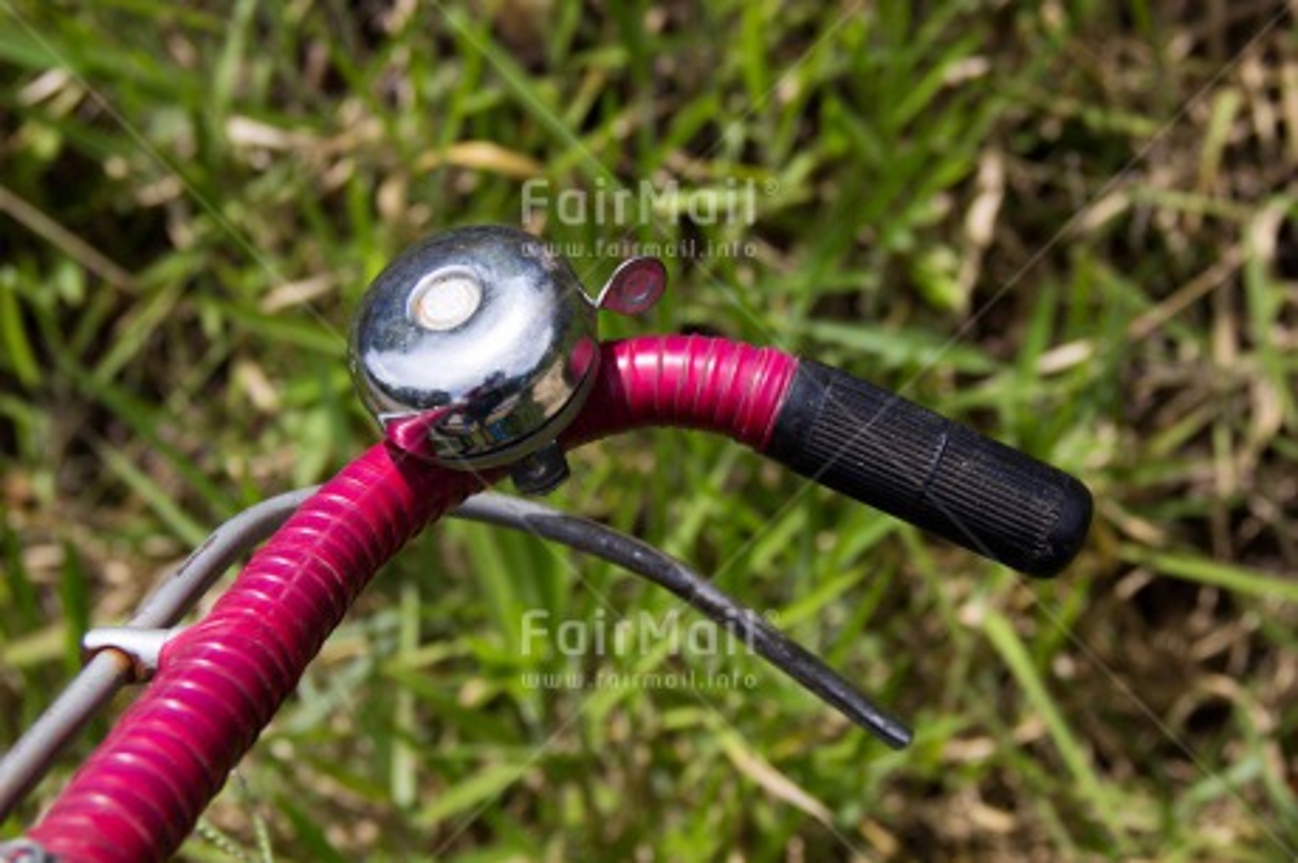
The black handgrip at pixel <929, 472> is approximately 1.1 in in width.
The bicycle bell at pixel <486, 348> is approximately 2.7 in in width.
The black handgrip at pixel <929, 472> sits 26.2 in from the camera.
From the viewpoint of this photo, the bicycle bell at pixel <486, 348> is 25.3 in away.
